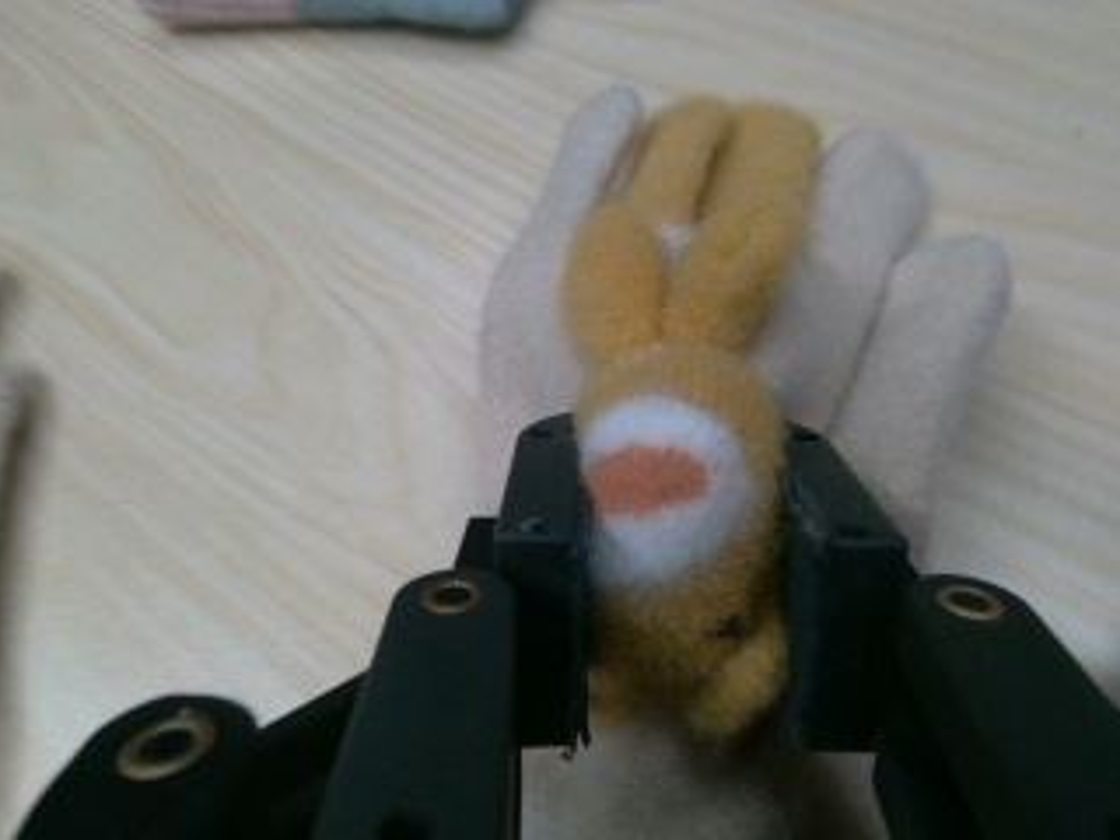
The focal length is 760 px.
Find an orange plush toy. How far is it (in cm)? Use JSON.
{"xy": [687, 246], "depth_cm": 11.1}
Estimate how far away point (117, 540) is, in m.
0.149
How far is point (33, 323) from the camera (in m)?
0.180
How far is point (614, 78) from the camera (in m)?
0.195
